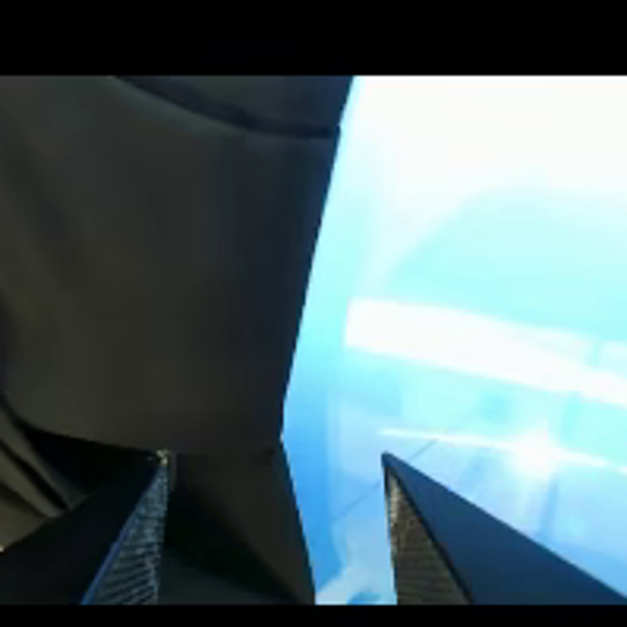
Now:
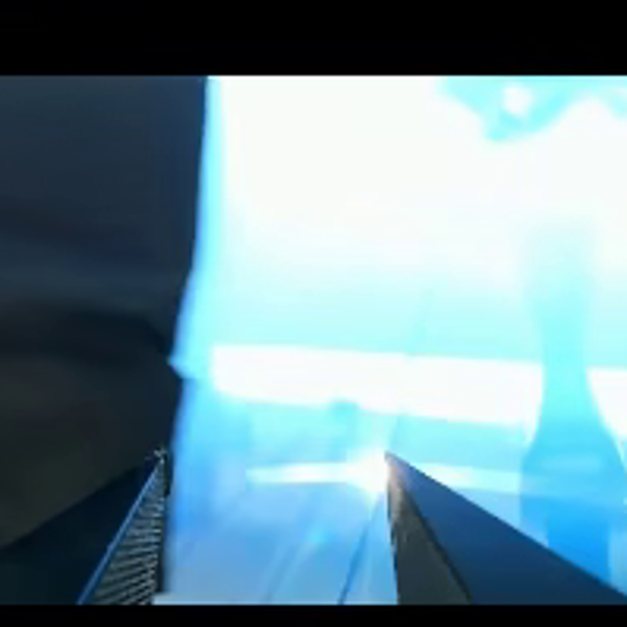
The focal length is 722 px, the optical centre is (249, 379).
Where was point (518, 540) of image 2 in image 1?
on the gripper
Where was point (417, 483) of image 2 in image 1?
on the gripper
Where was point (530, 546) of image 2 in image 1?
on the gripper
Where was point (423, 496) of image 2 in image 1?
on the gripper
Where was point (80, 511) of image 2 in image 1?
on the gripper
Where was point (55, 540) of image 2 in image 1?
on the gripper
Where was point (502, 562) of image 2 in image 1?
on the gripper
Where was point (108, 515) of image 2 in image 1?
on the gripper
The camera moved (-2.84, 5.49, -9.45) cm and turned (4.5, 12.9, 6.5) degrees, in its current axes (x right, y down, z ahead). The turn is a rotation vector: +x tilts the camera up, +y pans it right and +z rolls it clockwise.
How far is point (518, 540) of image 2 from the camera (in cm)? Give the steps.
Match in image 1: it moves with the camera, so can't triangulate
Depth ≈ 11.9 cm
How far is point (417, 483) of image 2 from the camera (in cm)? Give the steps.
Match in image 1: it moves with the camera, so can't triangulate
Depth ≈ 14.7 cm
